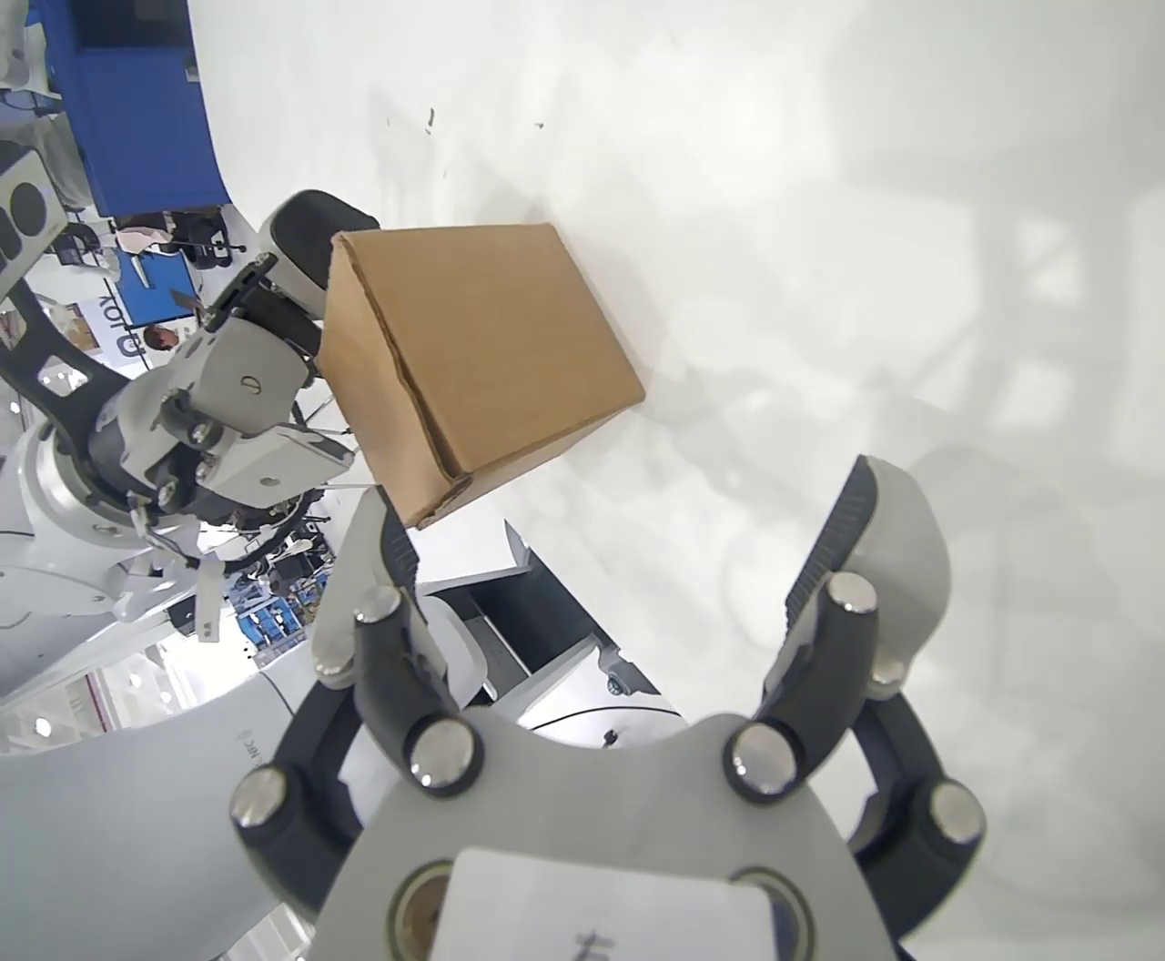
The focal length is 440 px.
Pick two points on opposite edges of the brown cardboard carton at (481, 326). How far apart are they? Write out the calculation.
Actual span ~ 10.4 cm
Opposite edges: (337, 403), (581, 274)
Span in the image = sqrt((581 - 337)**2 + (403 - 274)**2) = 276 px
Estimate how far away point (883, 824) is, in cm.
6.5
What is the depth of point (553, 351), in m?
0.152
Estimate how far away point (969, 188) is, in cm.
9.1
